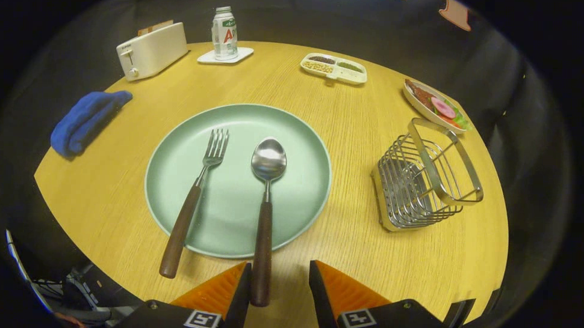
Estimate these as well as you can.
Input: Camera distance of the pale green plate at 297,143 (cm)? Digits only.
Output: 24.9
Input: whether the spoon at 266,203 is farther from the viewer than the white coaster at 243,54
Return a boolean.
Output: False
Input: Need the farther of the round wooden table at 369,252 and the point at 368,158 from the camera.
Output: point at 368,158
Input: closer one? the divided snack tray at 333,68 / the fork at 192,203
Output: fork
